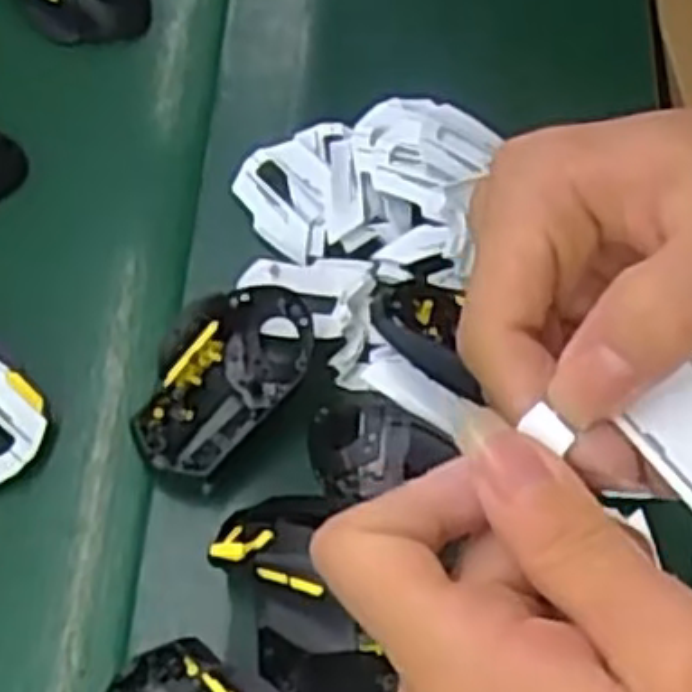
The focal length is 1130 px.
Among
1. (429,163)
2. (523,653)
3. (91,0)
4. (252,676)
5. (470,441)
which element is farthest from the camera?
(91,0)

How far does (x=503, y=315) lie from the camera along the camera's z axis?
0.248 meters

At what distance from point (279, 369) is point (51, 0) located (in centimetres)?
32.1

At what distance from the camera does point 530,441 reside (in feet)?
0.794

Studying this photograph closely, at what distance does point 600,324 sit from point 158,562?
418mm

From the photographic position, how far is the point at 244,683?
54.8cm

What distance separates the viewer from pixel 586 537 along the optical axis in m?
0.228

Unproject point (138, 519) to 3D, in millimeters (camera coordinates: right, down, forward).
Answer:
(-111, 93, 621)

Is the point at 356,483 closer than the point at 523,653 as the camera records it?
No

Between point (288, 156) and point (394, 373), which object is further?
point (288, 156)

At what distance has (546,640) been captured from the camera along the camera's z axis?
0.731ft

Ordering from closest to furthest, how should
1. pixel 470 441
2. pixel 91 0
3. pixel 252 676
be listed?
pixel 470 441 → pixel 252 676 → pixel 91 0

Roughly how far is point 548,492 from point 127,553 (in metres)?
0.415

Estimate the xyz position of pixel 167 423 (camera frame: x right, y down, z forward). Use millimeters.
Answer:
(-96, 42, 624)

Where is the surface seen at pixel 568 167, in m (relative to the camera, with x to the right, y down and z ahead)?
(0.051, -0.041, 0.255)

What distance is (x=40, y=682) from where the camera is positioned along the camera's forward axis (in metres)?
0.578

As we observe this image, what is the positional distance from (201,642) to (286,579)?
0.061 metres

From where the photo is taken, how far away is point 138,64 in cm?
80.3

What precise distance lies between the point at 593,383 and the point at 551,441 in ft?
0.053

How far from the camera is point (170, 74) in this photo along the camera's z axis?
812 mm

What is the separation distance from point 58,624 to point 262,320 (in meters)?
0.189

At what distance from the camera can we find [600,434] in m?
0.243
